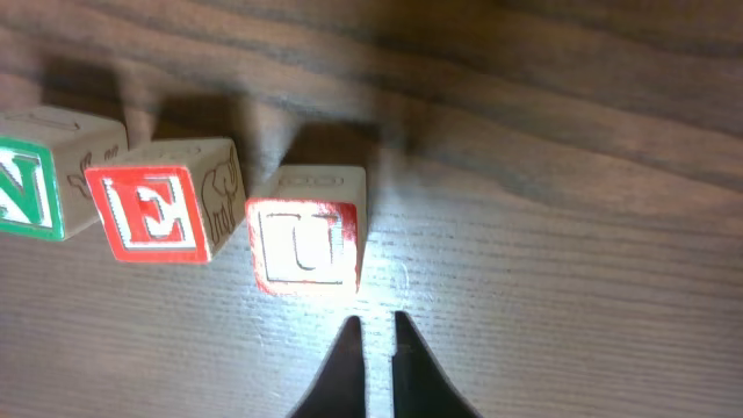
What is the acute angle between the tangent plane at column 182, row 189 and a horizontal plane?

0°.

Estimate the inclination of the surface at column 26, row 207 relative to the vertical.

89°.

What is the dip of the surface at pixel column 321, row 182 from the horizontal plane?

89°.

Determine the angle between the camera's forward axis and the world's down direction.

24°.

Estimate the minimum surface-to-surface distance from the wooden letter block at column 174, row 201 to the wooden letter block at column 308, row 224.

11 mm.

